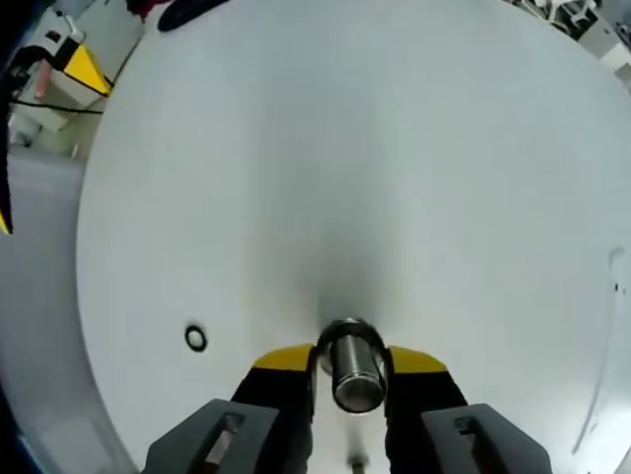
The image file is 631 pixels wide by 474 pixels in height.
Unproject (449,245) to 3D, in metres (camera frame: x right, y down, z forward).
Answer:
(0.084, 0.005, 0.139)

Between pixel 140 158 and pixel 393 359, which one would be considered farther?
pixel 140 158

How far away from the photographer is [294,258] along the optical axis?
147 millimetres

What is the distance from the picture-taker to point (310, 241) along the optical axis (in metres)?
0.147

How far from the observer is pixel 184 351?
14.6 centimetres

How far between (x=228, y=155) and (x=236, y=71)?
0.284 ft

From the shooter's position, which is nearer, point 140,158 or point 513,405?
point 513,405

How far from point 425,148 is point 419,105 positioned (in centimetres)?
3.8

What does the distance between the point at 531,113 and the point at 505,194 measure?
0.109m

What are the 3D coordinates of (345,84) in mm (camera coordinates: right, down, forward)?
(20, -115, 160)

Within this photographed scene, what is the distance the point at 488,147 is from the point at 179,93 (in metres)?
0.267

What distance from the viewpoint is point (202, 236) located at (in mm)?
154

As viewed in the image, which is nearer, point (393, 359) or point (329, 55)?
point (393, 359)

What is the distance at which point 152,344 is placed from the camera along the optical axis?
0.149 metres

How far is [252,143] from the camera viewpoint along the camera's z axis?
0.523 ft

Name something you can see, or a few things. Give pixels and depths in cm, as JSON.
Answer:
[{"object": "thick silver steel bolt", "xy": [356, 380], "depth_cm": 7.3}]

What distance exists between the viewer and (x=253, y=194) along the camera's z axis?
0.154 metres

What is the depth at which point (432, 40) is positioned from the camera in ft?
0.531
